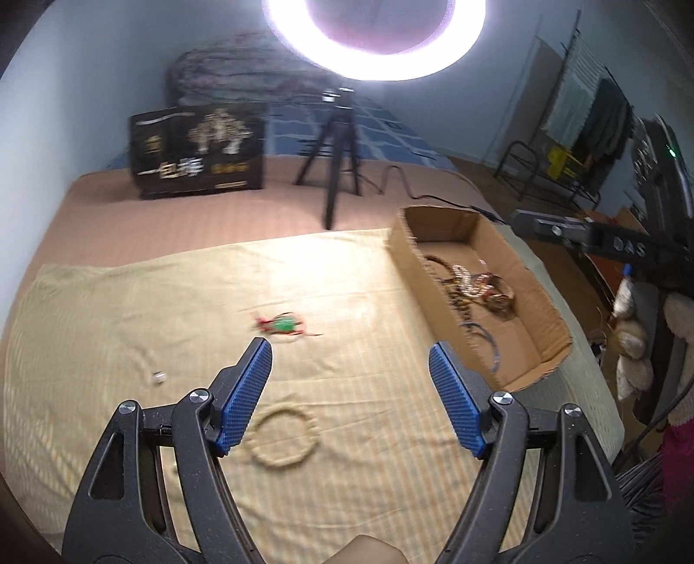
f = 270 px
Q: What's the distance from my viewpoint to the striped cloth near (129, 303) (inches)? A rough figure will do.
A: 9 inches
Q: What's the distance from my viewpoint to point (418, 178) (inches)? A rough figure will do.
A: 22 inches
Q: What's the distance from my viewpoint to point (241, 113) (inches)? A rough figure will do.
A: 13 inches
Q: What's the distance from my viewpoint to point (280, 288) (inches)? A rough figure will do.
A: 11 inches
Q: What's the distance from my viewpoint to point (542, 247) (inches)? A rough figure will do.
A: 47 inches
